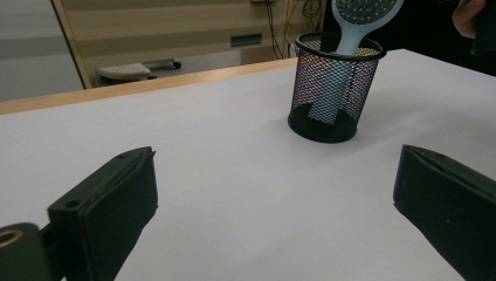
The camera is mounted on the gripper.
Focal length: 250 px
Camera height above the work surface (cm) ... 16.4
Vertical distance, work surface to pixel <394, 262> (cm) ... 0.0
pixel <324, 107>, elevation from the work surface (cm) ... 4.2
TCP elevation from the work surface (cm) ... 9.2
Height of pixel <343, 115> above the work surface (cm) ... 3.4
